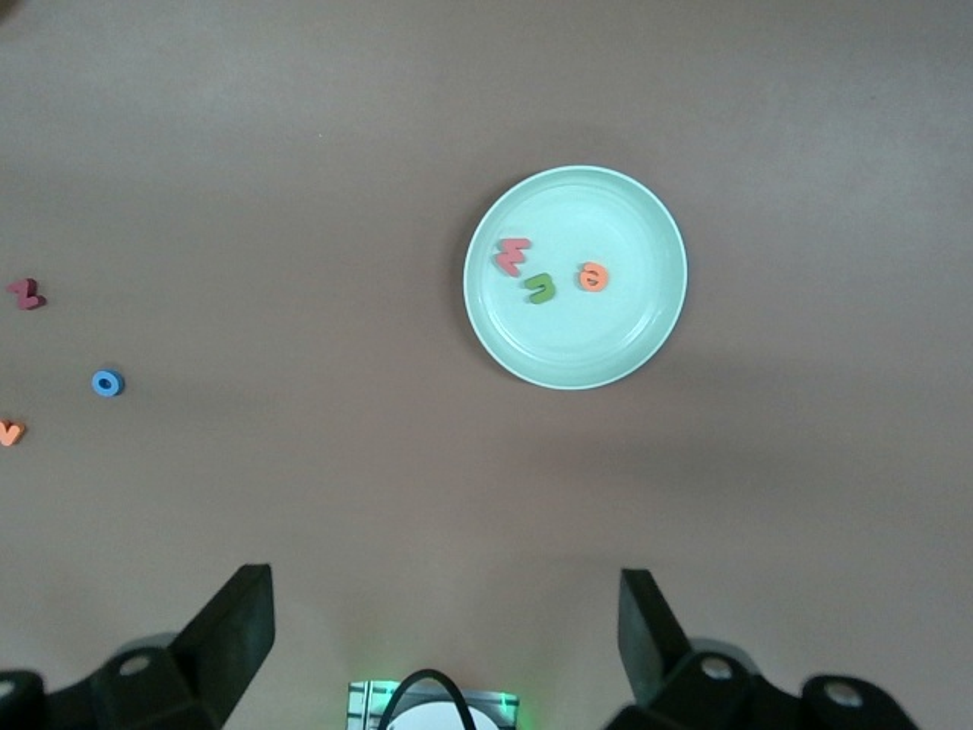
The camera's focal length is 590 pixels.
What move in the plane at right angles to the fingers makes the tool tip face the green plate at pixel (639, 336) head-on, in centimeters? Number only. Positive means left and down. (-15.3, -4.3)
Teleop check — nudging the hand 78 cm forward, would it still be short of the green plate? No.
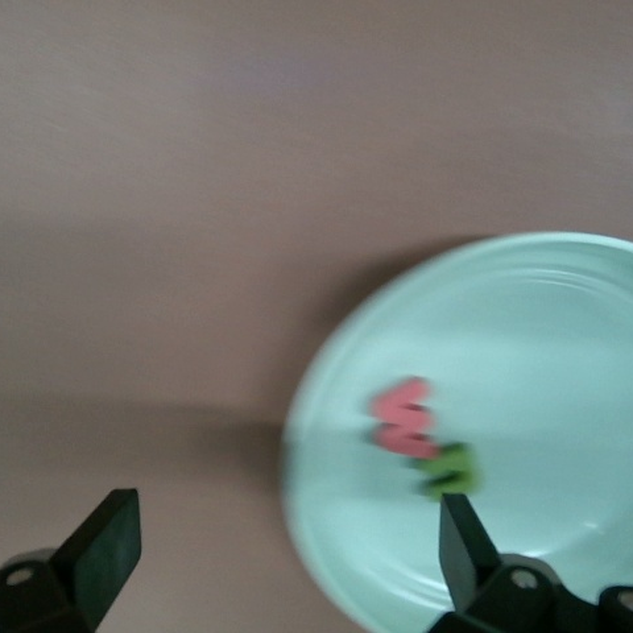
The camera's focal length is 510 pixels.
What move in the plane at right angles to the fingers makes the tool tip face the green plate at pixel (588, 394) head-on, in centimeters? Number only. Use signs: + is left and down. (-12.5, -1.9)
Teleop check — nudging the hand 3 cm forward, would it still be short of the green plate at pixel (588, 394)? Yes.
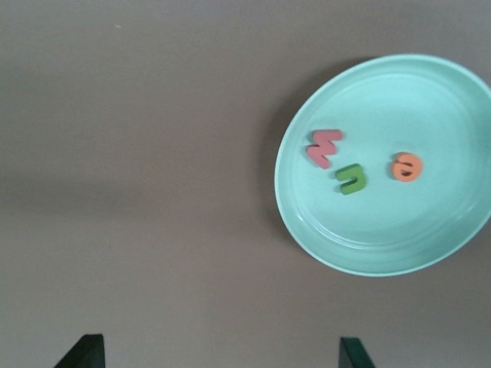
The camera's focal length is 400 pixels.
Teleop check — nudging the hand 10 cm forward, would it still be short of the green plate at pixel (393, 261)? Yes.
